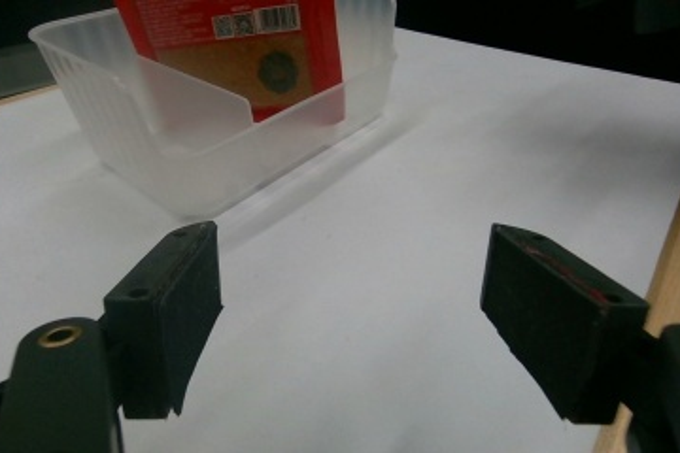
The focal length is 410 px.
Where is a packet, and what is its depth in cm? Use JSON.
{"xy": [233, 48], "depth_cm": 28.4}
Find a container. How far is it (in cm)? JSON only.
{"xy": [148, 142], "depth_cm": 21.2}
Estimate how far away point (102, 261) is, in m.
0.23
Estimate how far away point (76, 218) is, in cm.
26.0
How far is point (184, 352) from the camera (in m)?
0.08
